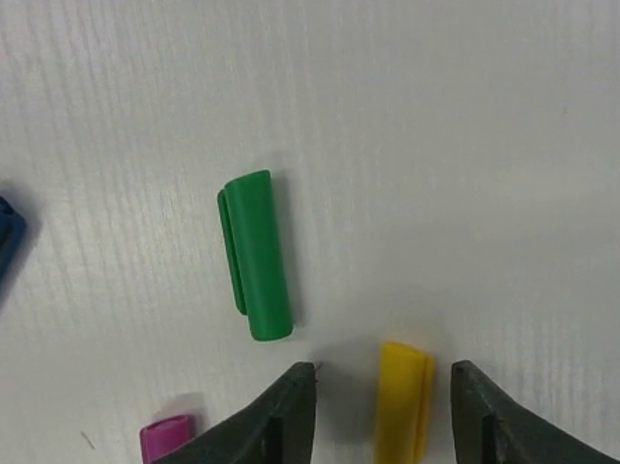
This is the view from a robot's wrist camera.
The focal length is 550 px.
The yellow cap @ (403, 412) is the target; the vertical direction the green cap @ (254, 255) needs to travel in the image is down.
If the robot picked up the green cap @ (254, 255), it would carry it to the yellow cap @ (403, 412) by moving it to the right in the frame.
